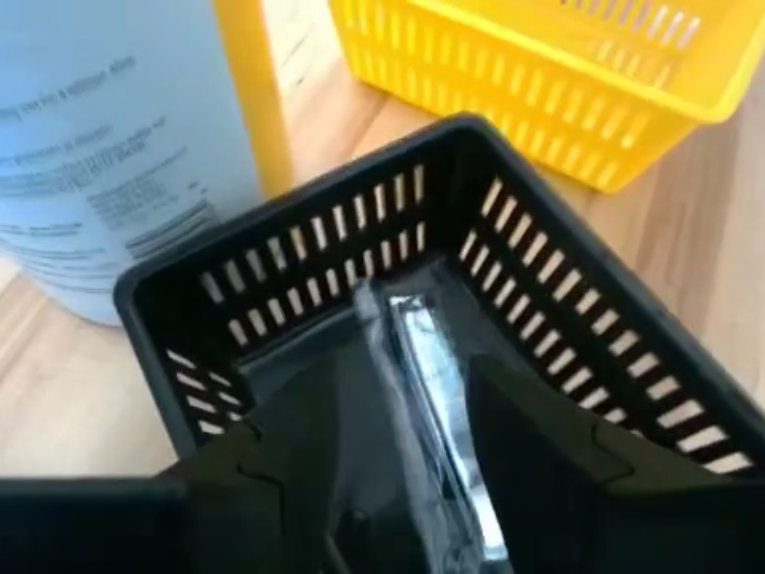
Which ways, and how much each, should the gripper shift so its fingertips land on the small black bin at (308, 239)? Left by 2.5cm, up by 1.8cm, forward by 5.1cm.
